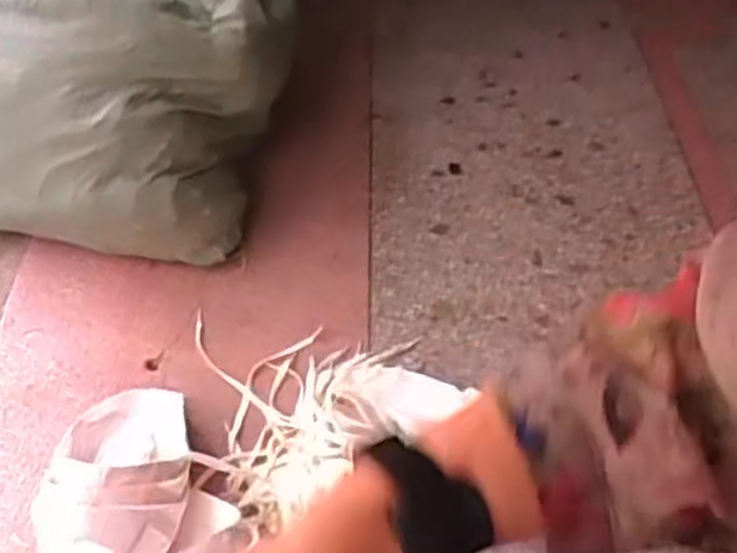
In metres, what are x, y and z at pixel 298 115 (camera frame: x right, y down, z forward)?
(-0.110, -0.252, 1.302)

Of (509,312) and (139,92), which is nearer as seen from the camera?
(139,92)

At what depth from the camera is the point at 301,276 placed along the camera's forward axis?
122.3cm

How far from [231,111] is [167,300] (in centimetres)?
27.8

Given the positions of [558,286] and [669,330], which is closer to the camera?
[669,330]

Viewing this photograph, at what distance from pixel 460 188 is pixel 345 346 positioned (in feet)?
1.33

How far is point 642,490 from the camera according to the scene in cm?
31.5

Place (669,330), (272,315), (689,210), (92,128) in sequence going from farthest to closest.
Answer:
(689,210)
(272,315)
(92,128)
(669,330)

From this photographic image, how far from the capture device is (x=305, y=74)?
4.218 ft

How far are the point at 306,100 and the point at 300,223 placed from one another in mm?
194

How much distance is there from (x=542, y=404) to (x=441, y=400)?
0.74 m

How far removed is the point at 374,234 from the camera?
132.2 centimetres

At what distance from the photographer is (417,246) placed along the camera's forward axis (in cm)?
130.8

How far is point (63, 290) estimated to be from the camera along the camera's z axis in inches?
45.98

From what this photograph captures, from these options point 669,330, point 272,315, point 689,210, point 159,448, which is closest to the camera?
point 669,330

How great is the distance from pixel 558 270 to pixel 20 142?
798 millimetres

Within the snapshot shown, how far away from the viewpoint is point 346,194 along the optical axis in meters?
1.37

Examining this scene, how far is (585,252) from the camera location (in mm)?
1339

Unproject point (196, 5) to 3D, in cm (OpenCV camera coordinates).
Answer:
(-22.5, -35.6, 107.9)

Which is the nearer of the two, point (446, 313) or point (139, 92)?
point (139, 92)

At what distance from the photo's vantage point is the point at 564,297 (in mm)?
1271

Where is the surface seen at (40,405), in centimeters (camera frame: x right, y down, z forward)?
(-41.6, 16.3, 104.4)

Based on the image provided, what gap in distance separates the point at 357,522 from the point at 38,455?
0.82 m
